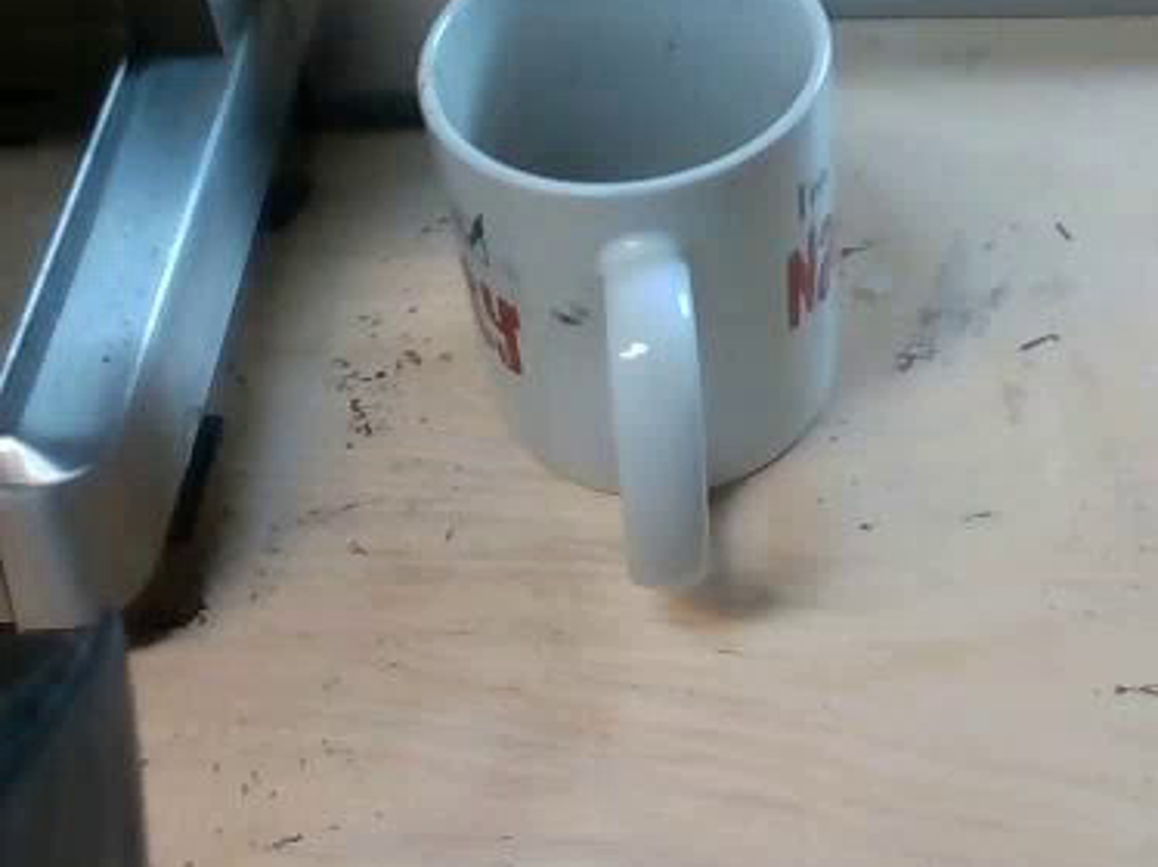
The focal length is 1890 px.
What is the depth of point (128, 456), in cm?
38.2
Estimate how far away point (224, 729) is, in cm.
38.9
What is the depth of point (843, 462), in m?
0.422
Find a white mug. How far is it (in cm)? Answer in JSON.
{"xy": [633, 209], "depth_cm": 35.4}
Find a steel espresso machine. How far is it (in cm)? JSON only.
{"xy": [82, 360], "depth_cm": 38.6}
